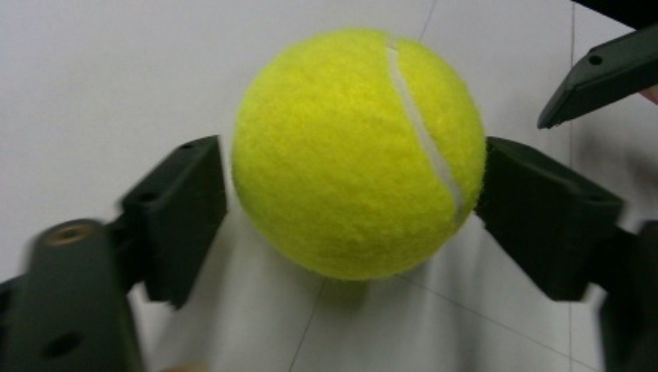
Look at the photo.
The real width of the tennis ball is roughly 5 centimeters.
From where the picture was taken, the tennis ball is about 6 centimeters away.
